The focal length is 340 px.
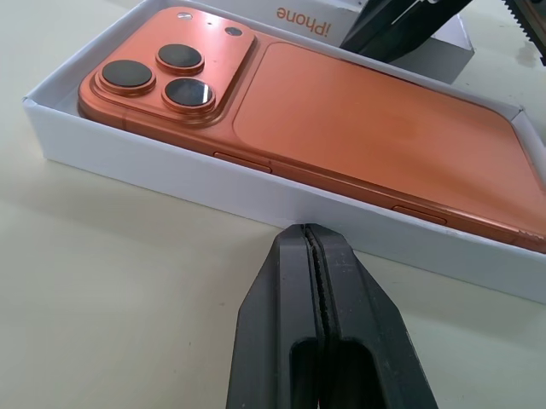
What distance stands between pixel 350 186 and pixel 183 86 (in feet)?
0.18

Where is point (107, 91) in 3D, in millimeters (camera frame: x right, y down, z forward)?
(-46, -32, 93)

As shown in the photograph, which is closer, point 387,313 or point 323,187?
point 387,313

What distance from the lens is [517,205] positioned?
0.339 ft

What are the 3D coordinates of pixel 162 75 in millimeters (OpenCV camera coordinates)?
(-34, -41, 103)

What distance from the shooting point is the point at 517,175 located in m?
0.12

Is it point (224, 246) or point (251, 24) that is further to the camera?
point (251, 24)

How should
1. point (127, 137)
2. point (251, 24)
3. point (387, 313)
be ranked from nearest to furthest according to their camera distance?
point (387, 313), point (127, 137), point (251, 24)

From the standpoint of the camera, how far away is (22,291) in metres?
0.08

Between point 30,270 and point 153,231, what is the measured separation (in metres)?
0.03

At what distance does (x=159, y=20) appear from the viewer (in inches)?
4.93

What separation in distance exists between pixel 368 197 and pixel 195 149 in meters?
0.05

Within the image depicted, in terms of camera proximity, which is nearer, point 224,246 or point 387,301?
point 387,301

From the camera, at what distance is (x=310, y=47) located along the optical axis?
0.14 meters

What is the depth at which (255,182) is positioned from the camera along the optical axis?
9.1cm

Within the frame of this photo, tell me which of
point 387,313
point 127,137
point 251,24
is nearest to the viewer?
point 387,313

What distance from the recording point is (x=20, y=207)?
9.1 centimetres

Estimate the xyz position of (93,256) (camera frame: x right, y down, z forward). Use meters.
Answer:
(-0.048, 0.013, 0.088)

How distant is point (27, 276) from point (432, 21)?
0.533ft

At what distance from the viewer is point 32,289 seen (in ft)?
0.27

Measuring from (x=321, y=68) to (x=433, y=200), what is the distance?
71 millimetres

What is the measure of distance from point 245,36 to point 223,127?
56 mm

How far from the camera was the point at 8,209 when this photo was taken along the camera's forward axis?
9.0 cm
